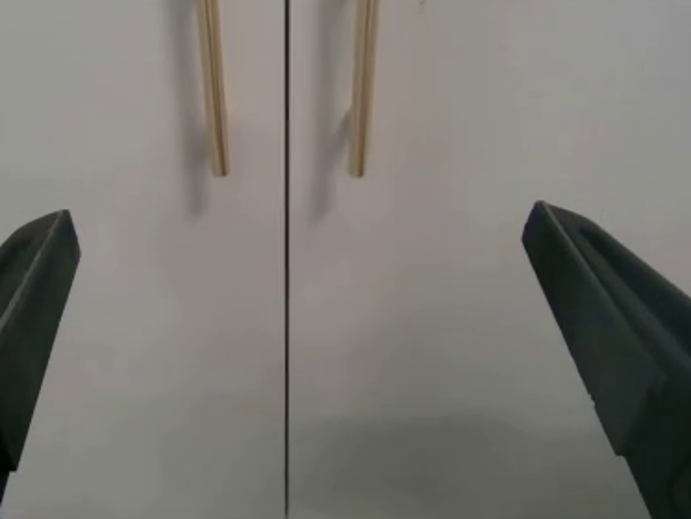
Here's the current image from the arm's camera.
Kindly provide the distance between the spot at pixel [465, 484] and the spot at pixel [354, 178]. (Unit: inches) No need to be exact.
14 in
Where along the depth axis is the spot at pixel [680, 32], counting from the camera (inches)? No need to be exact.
13 in
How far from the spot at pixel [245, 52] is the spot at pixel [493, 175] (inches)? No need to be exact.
6 in
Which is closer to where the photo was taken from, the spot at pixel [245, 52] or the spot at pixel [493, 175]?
the spot at pixel [245, 52]
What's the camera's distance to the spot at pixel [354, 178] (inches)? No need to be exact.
14 in
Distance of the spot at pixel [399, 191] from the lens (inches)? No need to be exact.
14 in
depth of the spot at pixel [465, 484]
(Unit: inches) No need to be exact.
23 in
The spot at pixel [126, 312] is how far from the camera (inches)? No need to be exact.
16 in
